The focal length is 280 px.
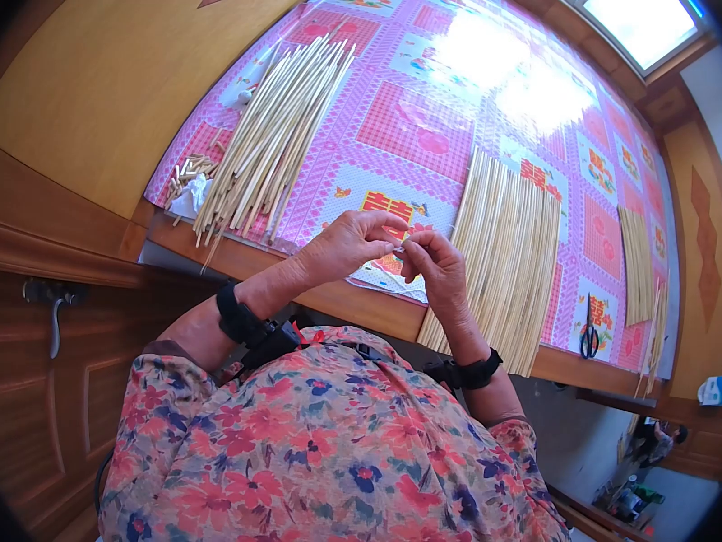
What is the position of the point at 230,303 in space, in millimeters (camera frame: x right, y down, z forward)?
(-130, 33, 255)

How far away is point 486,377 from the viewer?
312 millimetres

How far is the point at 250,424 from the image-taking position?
0.566 ft

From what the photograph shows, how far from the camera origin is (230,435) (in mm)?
159

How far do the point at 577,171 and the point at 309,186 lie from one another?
36.28 inches

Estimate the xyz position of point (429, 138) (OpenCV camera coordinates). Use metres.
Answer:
(0.175, -0.338, 0.639)

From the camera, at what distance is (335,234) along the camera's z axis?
11.12 inches

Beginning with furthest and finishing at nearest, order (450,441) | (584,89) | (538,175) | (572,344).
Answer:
(584,89) > (538,175) > (572,344) > (450,441)

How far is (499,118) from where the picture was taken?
68.9cm

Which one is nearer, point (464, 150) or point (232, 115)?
point (232, 115)

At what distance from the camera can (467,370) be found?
12.75 inches

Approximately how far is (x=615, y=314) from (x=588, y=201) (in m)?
0.42

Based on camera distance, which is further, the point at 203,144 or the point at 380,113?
the point at 380,113

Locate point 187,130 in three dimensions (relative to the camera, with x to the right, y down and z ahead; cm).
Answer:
(-39.5, -32.1, 48.4)

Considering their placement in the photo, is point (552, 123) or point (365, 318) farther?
point (552, 123)

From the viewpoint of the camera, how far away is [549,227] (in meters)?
0.65

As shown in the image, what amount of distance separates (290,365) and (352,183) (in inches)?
17.39

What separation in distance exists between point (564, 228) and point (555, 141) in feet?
1.11

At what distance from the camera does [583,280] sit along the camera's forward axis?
665 mm

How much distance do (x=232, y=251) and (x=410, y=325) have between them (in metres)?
0.40

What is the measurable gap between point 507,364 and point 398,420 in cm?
50.0

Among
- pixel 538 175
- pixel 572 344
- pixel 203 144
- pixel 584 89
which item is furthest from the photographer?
pixel 584 89

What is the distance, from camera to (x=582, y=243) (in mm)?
684
